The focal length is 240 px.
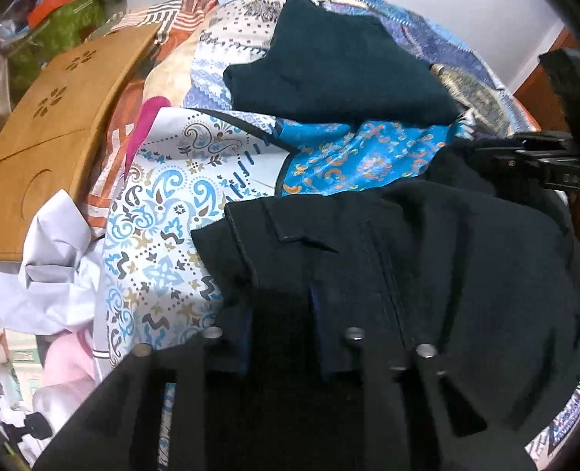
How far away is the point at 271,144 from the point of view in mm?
179

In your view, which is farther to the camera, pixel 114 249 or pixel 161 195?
pixel 161 195

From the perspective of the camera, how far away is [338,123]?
214 mm

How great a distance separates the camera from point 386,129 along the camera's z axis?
0.216 meters

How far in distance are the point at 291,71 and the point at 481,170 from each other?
0.690 feet

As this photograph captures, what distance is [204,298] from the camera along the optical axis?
0.125m

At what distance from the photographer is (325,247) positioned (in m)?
0.131

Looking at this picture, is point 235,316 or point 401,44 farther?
point 401,44

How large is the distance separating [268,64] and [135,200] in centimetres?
20.2

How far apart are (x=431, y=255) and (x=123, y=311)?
0.186m

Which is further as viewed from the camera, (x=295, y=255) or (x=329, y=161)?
(x=329, y=161)

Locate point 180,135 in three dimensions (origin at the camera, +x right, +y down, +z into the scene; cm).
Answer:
(-7.1, -6.5, 13.3)

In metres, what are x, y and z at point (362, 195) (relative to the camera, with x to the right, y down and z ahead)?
(0.049, -0.027, 0.154)

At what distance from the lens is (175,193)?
151 mm

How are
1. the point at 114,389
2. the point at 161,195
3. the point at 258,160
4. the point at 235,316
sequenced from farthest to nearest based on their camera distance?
1. the point at 258,160
2. the point at 161,195
3. the point at 235,316
4. the point at 114,389

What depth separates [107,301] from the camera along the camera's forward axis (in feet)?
0.368

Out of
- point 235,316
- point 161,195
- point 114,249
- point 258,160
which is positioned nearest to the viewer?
point 235,316

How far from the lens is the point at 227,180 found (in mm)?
175

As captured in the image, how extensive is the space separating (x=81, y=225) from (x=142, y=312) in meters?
0.148

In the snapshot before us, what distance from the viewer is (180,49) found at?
234mm

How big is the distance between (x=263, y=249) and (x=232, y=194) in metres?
0.074

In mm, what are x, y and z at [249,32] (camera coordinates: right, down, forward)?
(-58, -305, 254)

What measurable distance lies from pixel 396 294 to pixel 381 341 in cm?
6.0
